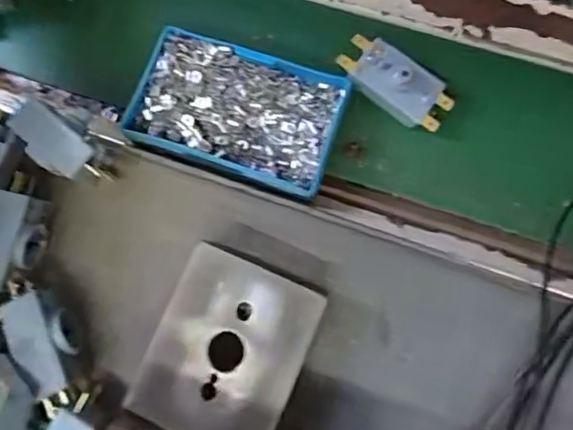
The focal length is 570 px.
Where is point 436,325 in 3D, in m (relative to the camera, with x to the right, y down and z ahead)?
(0.073, 0.052, 0.292)

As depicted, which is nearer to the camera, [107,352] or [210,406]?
[210,406]

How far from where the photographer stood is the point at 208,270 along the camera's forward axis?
0.275m

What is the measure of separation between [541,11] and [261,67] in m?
0.170

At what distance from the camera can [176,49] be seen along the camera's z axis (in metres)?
0.319

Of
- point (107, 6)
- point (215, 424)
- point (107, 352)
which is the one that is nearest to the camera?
point (215, 424)

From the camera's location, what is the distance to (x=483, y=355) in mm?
282

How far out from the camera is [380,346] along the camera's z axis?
291mm

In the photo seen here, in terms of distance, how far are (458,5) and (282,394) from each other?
9.32 inches

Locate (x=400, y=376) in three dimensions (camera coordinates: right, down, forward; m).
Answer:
(0.054, 0.074, 0.287)

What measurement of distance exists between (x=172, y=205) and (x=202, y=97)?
0.064m

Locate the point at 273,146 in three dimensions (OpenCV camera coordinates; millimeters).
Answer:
(-8, -40, 327)

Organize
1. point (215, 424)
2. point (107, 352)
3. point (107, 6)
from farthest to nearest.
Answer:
point (107, 6) > point (107, 352) > point (215, 424)

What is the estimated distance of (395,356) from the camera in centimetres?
28.9

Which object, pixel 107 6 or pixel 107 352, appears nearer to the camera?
pixel 107 352

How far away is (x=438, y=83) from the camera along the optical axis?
30.8 centimetres

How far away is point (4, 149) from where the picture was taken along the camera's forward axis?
0.291m

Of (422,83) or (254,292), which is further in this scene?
(422,83)

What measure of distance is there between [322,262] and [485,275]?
8.4cm

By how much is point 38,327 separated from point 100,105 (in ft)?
0.488

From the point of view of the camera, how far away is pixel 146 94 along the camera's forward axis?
1.044 feet

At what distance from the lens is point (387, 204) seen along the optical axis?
1.076 feet

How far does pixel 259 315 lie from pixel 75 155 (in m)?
0.119
